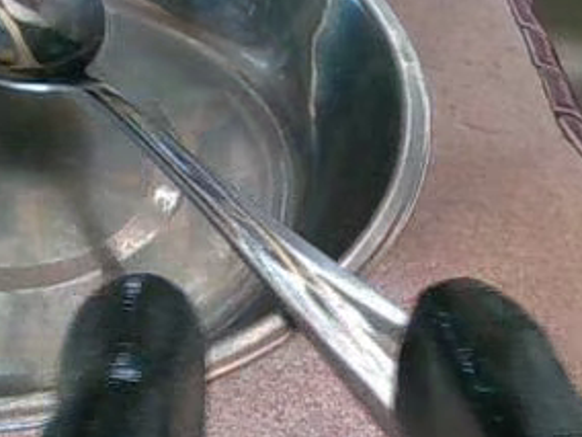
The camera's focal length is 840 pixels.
**Question:** For this image, is the camera closer to the surface at column 548, row 72 or not, when compared with the surface at column 466, row 222?
**Answer:** No.

**Question:** For this image, is the camera closer to the surface at column 195, row 347 or not, when compared with the surface at column 386, row 56?
**Answer:** Yes.

**Question:** For this image, is the camera closer to the surface at column 72, row 17 or not, when compared with the surface at column 499, row 189?
**Answer:** Yes.

